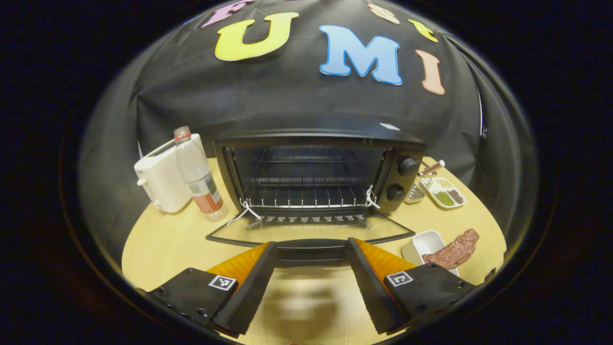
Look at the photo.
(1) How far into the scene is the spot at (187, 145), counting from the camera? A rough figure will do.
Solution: 0.20 metres
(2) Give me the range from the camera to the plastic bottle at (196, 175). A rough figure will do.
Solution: 0.23 metres
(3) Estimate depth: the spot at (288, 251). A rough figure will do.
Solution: 0.14 metres
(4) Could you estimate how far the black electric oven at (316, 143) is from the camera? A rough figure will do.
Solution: 0.20 metres
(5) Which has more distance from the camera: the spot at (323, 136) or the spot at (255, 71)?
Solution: the spot at (255, 71)
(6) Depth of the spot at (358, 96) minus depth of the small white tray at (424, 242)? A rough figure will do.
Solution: 0.27 metres
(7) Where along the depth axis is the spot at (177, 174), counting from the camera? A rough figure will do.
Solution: 0.29 metres
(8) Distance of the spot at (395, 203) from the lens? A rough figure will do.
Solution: 0.26 metres
